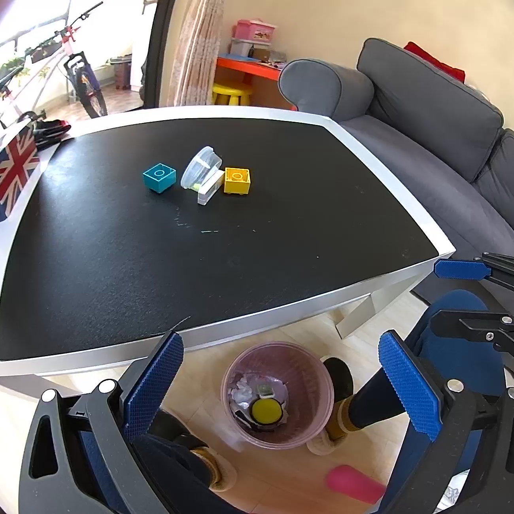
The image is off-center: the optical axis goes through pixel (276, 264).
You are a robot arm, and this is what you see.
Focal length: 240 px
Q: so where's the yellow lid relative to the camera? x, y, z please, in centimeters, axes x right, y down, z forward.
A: (-3.4, 34.4, 51.6)
